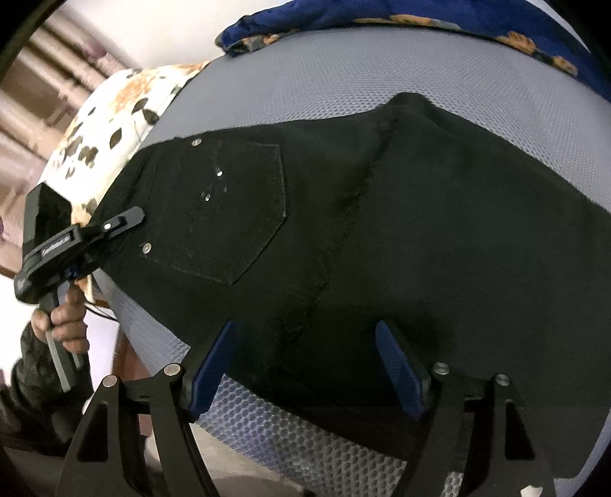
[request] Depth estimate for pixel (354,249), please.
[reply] 5.5 in.
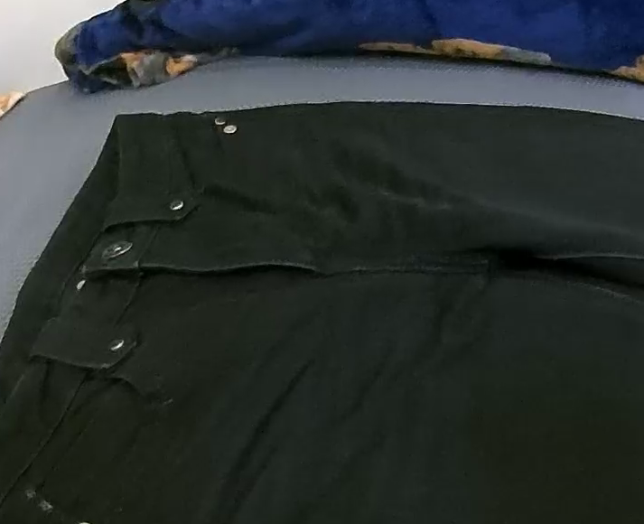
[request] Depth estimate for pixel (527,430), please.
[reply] 8.3 in.
